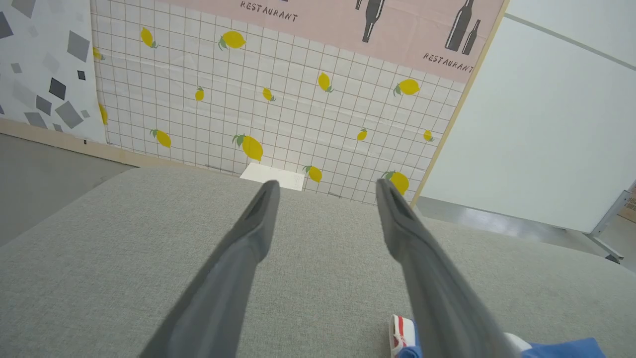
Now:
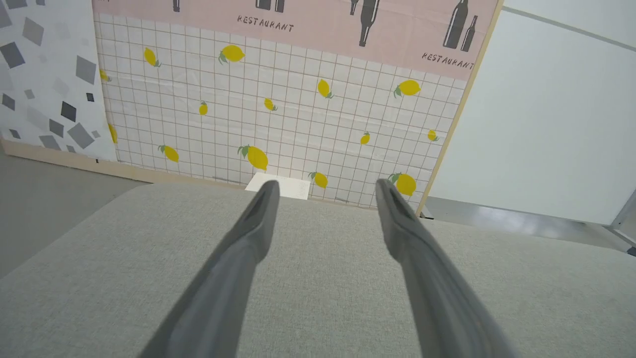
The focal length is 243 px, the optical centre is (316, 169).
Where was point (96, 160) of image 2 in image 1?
[84, 141]
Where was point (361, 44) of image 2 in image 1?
[365, 40]
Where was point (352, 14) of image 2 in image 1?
[357, 8]
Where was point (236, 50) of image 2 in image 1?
[237, 37]
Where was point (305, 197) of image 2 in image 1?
[299, 189]
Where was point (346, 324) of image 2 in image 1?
[346, 313]
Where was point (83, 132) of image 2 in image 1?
[72, 111]
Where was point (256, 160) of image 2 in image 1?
[250, 150]
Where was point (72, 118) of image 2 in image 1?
[61, 96]
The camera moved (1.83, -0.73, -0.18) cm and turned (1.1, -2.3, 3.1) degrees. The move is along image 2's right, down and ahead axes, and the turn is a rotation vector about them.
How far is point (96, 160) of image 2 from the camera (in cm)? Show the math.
In image 1: (84, 141)
Lens distortion: too large to triangulate
Depth by eye: about 100.1 cm
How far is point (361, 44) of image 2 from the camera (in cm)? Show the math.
In image 1: (365, 40)
Lens distortion: small
With the camera's turn undone = (365, 40) rotated by (-1.1, 2.3, -3.1) degrees = (368, 42)
Parallax in x = 368 - 361 = 7 px, too small to triangulate
Depth by eye: about 76.7 cm
